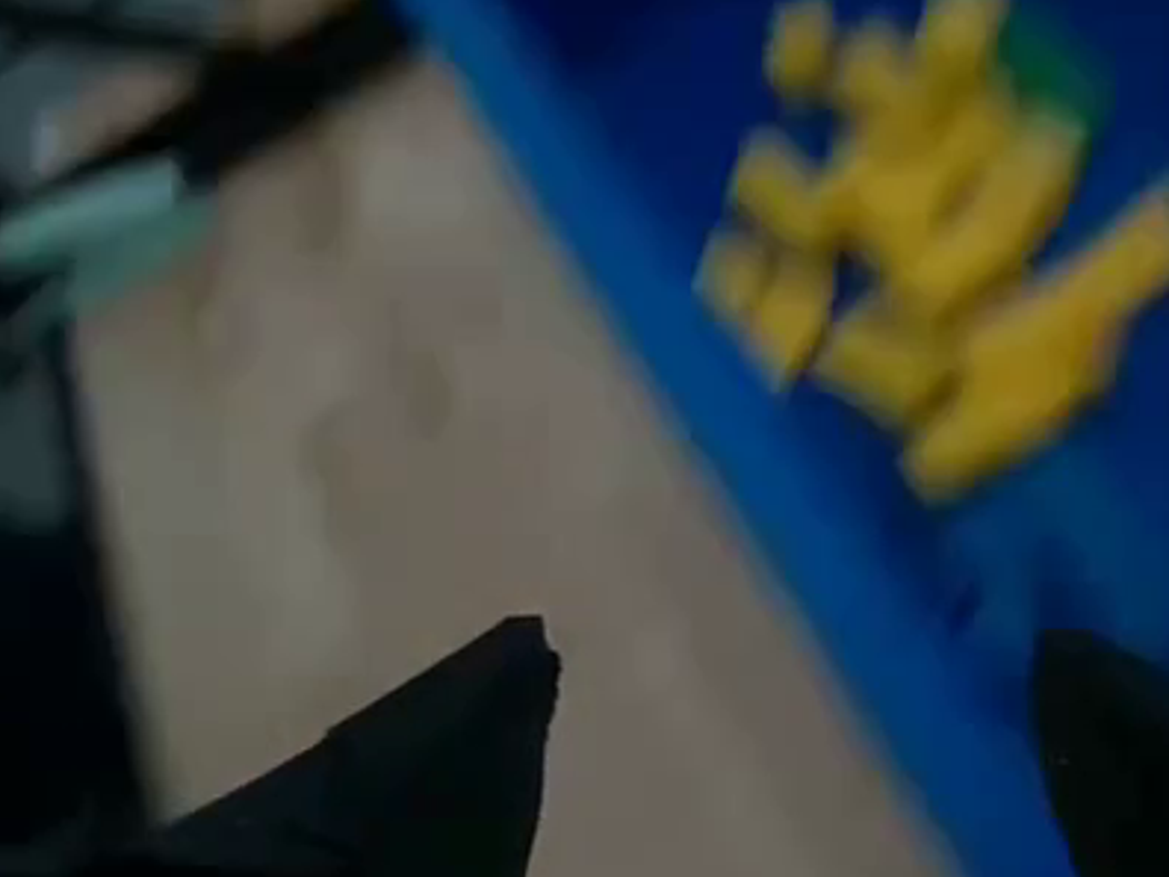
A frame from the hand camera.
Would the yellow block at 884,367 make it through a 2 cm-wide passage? Nope
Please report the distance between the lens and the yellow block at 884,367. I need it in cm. 41.0 cm
